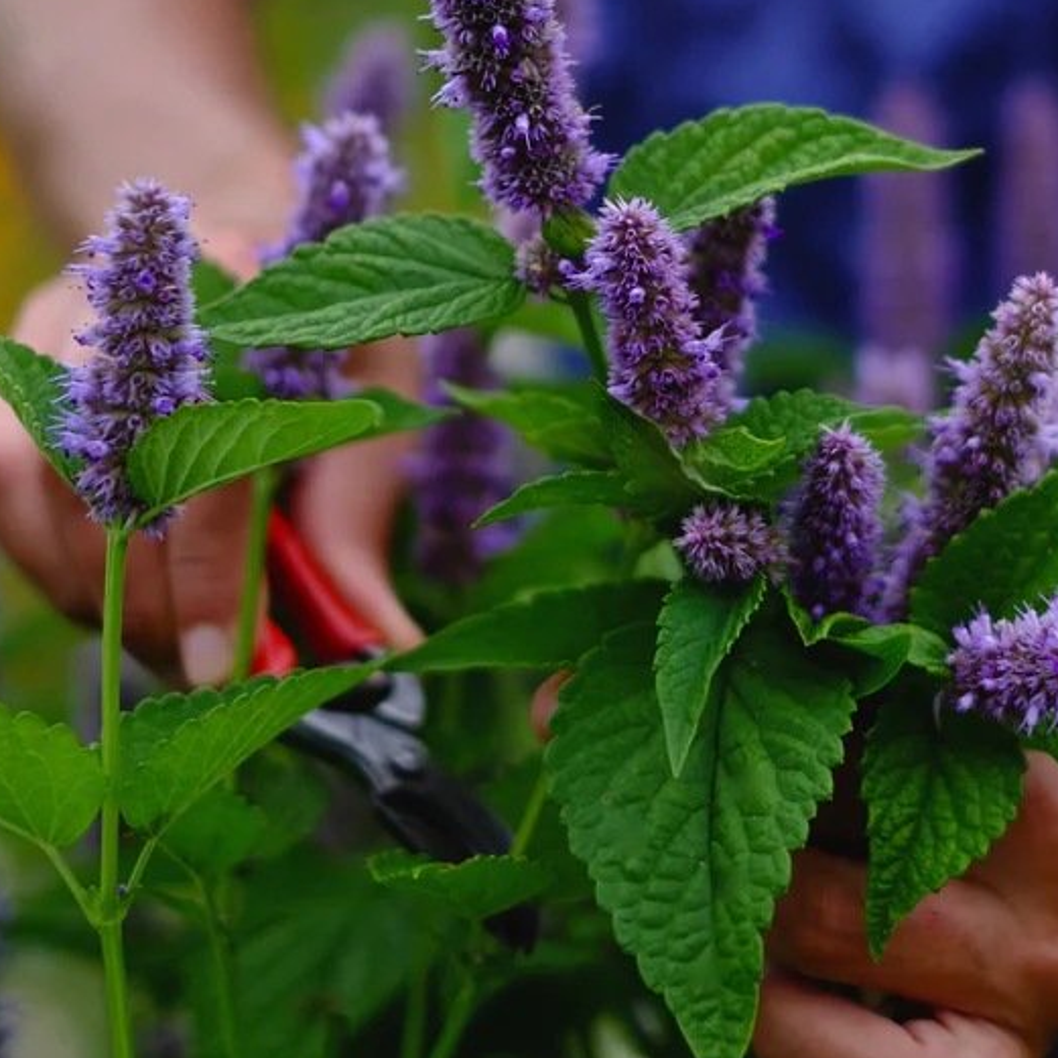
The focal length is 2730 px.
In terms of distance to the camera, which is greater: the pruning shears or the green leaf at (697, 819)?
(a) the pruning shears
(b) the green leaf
(a) the pruning shears
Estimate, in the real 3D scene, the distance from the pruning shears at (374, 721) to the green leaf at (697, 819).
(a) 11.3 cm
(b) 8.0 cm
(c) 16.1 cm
(a) 11.3 cm
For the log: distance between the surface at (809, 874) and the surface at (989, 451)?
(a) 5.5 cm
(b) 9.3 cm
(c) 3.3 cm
(b) 9.3 cm
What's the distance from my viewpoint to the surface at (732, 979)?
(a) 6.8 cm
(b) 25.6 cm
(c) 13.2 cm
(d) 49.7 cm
(d) 49.7 cm
